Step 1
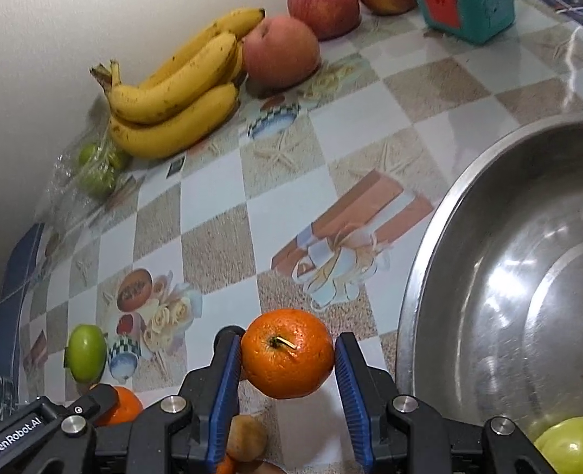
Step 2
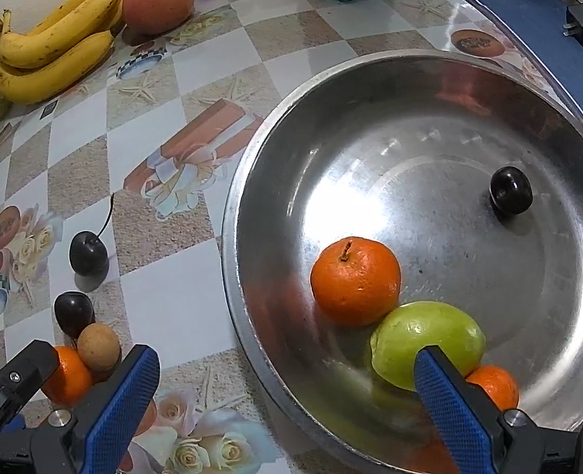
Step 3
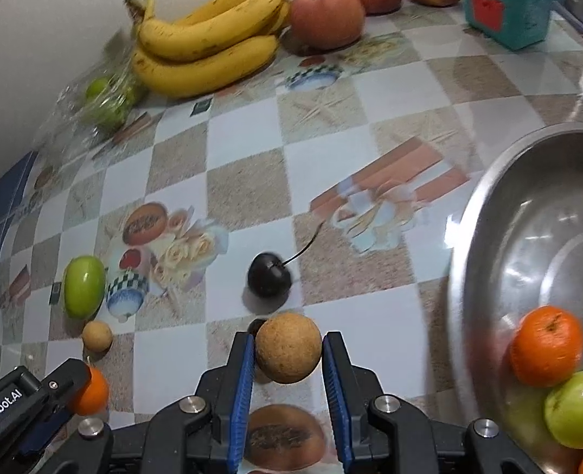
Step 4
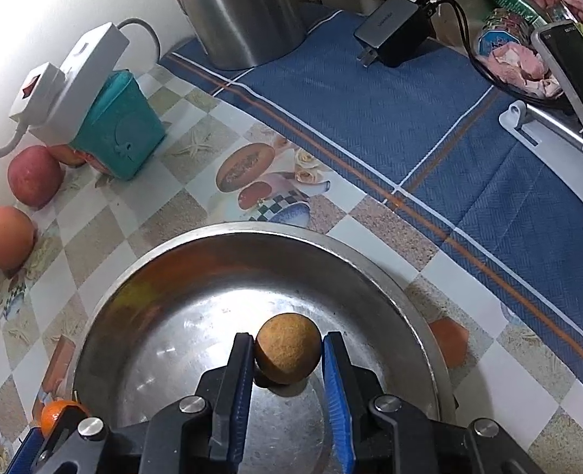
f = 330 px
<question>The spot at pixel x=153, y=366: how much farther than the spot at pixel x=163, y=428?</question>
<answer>136 mm.</answer>
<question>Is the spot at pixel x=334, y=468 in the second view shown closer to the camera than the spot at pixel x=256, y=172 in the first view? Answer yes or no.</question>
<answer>Yes.</answer>
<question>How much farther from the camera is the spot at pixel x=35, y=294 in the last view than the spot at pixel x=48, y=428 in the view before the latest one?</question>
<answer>125 mm.</answer>
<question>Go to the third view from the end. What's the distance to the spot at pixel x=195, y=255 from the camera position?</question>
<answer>179 mm.</answer>
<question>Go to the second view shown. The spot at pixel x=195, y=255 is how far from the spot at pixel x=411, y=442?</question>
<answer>146 mm.</answer>
